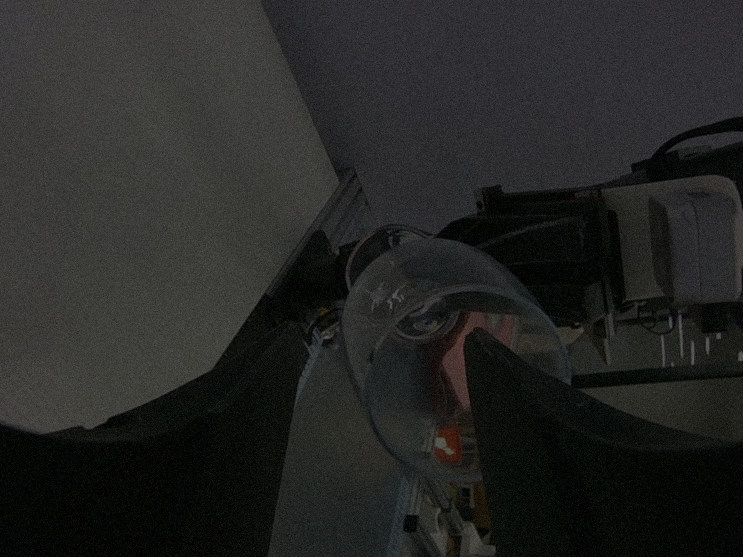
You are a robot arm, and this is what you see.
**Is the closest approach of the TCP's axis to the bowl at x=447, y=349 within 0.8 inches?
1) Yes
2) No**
2) No

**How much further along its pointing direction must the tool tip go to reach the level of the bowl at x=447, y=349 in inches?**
0.4 inches

